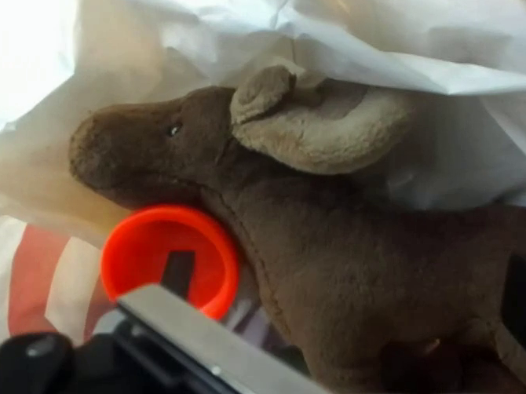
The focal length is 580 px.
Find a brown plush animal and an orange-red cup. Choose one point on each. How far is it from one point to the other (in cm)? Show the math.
Brown plush animal: pixel (367, 242), depth ~ 19.2 cm
Orange-red cup: pixel (138, 250), depth ~ 21.0 cm
Difference in the image plane ~ 8.0 cm
Depth difference = 21.0 - 19.2 = 1.8 cm
Distance = sqrt(difference in the image plane**2 + depth difference**2) = sqrt(8.0**2 + 1.8**2) = 8.2 cm
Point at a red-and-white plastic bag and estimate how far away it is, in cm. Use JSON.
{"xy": [210, 7], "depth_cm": 17.8}
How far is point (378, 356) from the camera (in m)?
0.193
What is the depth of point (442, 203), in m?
0.210
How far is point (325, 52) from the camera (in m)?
0.171
